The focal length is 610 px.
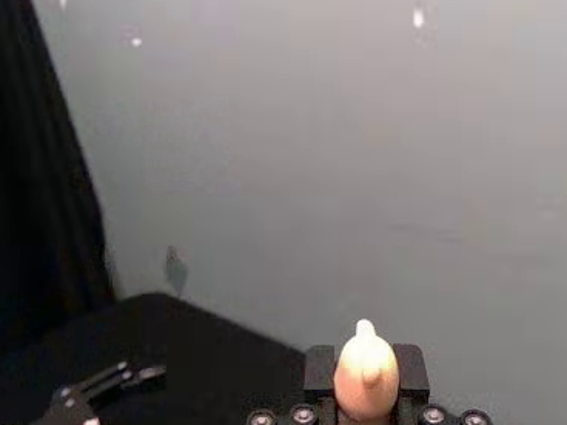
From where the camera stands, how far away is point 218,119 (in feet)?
2.229

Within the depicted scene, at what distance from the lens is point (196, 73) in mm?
682

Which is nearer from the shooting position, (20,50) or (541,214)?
(541,214)

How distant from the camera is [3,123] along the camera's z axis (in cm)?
94.6

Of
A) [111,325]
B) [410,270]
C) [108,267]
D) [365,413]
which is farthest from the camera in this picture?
[108,267]

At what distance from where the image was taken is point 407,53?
459 millimetres

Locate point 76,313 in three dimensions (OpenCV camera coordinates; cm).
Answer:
(-33.3, 16.2, 102.6)

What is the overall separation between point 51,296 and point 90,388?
621 mm

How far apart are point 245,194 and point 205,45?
170 mm

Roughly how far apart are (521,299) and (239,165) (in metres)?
0.341

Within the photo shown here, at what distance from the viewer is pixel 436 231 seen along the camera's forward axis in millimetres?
502

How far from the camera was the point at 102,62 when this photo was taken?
2.747ft

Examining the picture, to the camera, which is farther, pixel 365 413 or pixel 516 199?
pixel 516 199

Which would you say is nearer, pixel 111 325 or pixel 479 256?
pixel 479 256

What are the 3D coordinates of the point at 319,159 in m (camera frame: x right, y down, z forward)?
(0.035, -0.051, 0.580)

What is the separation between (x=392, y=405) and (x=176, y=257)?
2.459 feet

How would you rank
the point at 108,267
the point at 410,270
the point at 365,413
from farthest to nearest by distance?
1. the point at 108,267
2. the point at 410,270
3. the point at 365,413

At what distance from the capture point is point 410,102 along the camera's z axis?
47.5cm

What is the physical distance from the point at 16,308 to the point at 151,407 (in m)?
0.430

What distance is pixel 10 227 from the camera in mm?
972

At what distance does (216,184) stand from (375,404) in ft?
1.972

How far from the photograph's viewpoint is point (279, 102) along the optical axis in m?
0.593

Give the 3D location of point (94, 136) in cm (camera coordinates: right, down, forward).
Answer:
(-28.3, -11.6, 93.5)
